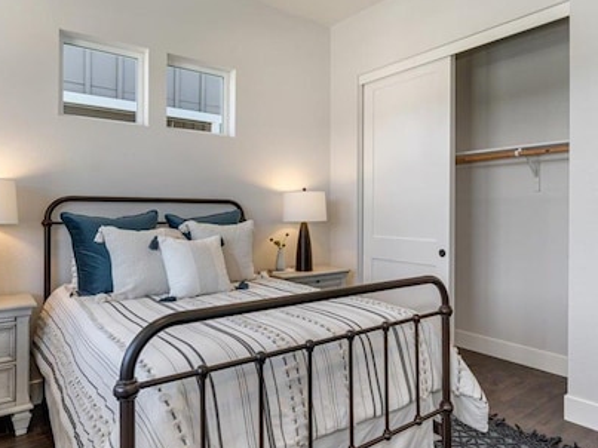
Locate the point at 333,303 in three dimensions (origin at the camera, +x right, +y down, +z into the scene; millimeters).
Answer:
(168, 383, 2181)

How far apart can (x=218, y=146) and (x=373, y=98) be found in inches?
55.0

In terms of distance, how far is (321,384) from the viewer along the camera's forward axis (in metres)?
1.67

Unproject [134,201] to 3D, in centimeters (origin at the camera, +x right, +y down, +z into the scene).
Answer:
(-113, -16, 314)

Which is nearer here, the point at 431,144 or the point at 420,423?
the point at 420,423

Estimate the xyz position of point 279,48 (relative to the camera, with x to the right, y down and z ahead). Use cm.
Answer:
(-16, -155, 393)

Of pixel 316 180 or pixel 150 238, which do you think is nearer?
pixel 150 238

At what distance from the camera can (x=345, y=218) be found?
4.15 meters

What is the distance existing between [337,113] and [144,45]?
1.78 metres

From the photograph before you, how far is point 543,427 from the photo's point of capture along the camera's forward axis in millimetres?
2442

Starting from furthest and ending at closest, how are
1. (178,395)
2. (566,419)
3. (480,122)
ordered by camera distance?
(480,122), (566,419), (178,395)

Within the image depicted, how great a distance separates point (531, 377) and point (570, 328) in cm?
84

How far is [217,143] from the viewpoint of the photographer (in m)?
3.58

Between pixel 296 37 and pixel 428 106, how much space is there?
4.71ft

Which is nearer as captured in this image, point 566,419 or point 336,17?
point 566,419

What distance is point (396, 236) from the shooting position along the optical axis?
3.66m

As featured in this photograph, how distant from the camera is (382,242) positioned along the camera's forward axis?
3.80 meters

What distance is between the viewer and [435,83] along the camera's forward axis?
332 cm

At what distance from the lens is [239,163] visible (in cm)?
370

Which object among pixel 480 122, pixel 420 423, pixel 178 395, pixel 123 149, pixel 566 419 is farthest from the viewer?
pixel 480 122

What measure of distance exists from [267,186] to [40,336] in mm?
1976

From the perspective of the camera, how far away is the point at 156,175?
3.29 m

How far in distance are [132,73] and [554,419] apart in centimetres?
356
